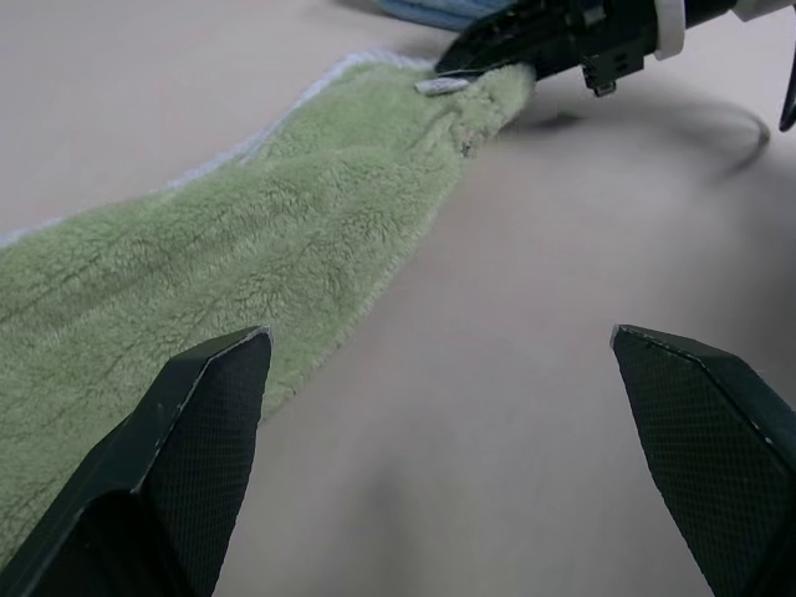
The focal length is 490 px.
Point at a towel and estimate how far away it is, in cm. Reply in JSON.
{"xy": [282, 235], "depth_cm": 17.0}
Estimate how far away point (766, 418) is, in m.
0.06
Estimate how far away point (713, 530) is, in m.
0.07
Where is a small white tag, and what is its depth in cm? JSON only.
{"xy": [440, 86], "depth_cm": 24.3}
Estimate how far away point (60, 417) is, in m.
0.13
